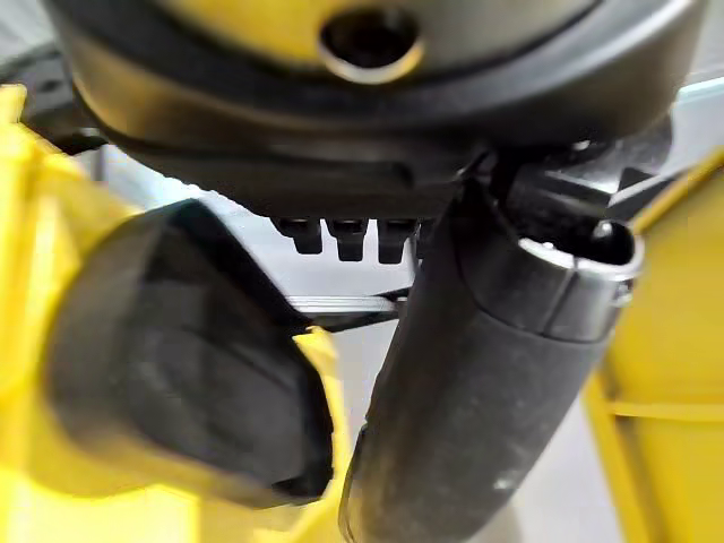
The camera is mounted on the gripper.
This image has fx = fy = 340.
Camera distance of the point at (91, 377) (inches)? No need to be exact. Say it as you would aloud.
Five inches
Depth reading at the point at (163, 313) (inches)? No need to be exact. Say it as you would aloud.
Six inches
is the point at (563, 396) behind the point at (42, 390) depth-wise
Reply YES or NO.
NO
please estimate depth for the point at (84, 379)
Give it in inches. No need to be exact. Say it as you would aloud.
Five inches
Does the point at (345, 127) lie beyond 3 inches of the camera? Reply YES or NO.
NO
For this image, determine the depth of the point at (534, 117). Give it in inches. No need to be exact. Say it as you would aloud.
Two inches
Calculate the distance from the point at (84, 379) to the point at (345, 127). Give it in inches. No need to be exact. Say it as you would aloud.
Five inches
